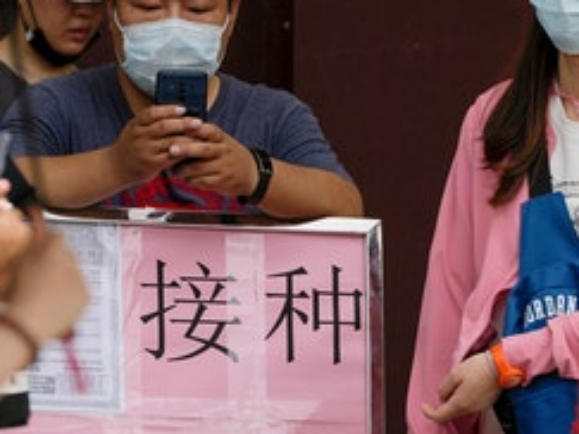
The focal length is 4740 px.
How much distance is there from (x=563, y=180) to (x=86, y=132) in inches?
56.7

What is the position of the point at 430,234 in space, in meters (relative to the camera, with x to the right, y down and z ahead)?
(0.45, 0.06, 15.31)

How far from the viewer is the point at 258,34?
15678 mm

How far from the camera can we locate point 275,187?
10966 mm

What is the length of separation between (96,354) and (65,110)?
0.60 metres

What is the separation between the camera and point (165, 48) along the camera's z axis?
36.5 ft

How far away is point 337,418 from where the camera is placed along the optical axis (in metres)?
11.0

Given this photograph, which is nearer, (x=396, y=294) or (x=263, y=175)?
(x=263, y=175)

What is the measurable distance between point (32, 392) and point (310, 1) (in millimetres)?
4160

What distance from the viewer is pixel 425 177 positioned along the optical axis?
50.2 ft

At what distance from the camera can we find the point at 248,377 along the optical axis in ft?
36.4

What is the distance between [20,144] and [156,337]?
0.56 m

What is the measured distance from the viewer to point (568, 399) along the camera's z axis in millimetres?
10064

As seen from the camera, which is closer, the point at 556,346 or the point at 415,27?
the point at 556,346

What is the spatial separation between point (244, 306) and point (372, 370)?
0.34 metres

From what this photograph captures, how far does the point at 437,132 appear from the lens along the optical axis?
1525cm

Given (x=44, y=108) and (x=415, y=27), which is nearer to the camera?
(x=44, y=108)

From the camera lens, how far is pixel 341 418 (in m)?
11.0

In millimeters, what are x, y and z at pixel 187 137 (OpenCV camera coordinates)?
(-233, -181, 10771)

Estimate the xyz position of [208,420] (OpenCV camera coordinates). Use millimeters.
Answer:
(-190, 478, 11134)

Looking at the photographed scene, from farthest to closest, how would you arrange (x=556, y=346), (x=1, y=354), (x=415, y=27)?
(x=415, y=27), (x=556, y=346), (x=1, y=354)

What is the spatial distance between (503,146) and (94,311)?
126 cm

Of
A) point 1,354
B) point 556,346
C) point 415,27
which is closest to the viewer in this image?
point 1,354
